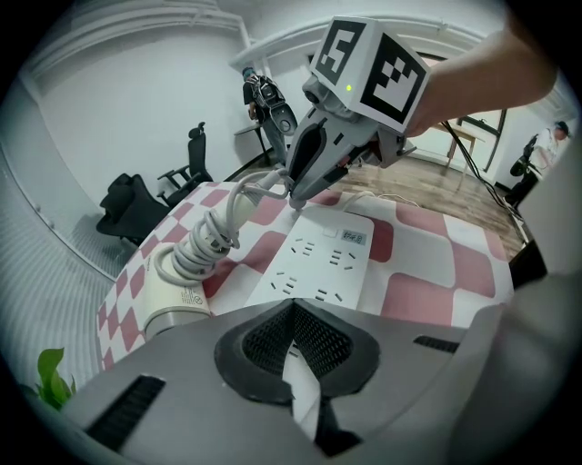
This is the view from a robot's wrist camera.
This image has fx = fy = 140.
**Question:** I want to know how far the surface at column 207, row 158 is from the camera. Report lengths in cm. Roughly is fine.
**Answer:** 193 cm

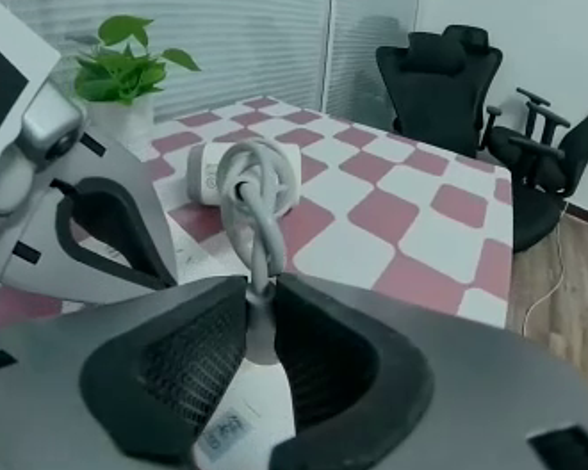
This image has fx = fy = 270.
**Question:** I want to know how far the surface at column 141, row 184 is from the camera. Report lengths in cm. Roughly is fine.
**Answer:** 15 cm

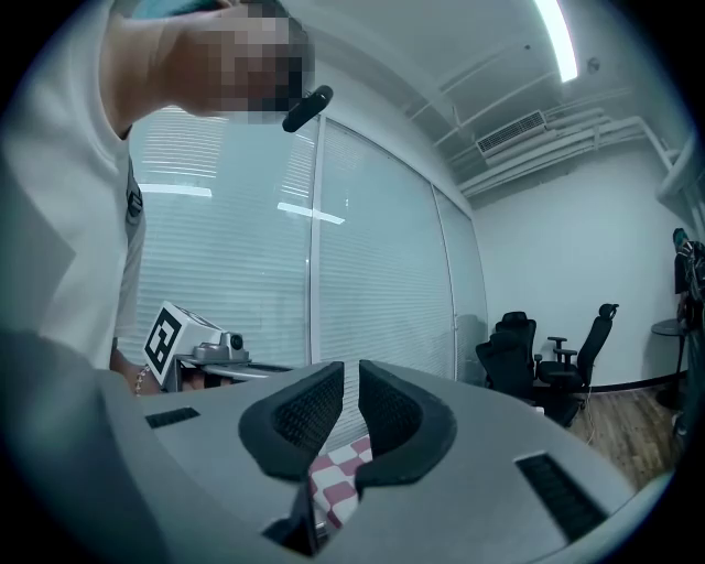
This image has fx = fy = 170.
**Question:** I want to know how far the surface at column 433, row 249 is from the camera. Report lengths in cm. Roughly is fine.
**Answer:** 117 cm

